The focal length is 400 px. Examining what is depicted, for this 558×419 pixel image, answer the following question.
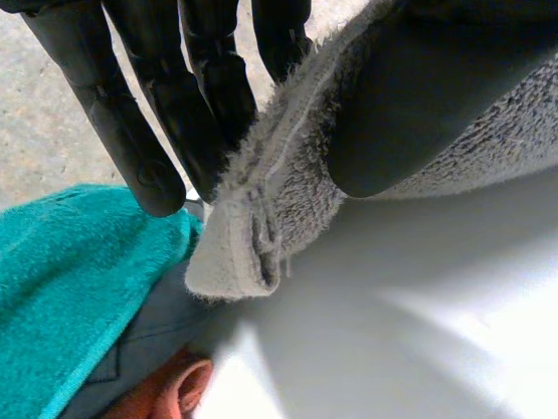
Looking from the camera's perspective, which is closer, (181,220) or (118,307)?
(118,307)

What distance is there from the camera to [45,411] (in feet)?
0.57

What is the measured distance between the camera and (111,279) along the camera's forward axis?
0.698ft

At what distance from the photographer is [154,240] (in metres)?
0.24

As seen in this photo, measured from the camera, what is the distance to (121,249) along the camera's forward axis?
22.3 centimetres

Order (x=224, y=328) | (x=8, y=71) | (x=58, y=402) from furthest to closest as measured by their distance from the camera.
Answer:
(x=8, y=71) > (x=224, y=328) > (x=58, y=402)

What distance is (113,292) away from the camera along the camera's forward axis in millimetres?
208

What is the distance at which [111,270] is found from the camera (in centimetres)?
21.6

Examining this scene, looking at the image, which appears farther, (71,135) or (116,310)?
(71,135)

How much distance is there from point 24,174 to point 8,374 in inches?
16.31

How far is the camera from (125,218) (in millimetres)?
227

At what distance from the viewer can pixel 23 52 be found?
0.49 metres

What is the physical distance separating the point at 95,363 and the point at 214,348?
0.09m

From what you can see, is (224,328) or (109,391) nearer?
(109,391)

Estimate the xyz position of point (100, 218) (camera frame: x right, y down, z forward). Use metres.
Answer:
(-0.101, 0.005, 0.219)

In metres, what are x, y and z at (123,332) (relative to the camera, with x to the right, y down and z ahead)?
(-0.081, 0.064, 0.201)

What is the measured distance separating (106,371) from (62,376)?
19mm

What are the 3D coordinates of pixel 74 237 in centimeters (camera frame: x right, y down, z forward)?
(-11.0, 1.5, 20.8)

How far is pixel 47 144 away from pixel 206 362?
0.43 meters

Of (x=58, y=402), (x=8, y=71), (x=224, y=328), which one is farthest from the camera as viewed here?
(x=8, y=71)

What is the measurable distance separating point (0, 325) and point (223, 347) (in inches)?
4.94

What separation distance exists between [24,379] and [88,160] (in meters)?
0.43

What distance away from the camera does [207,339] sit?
263 mm
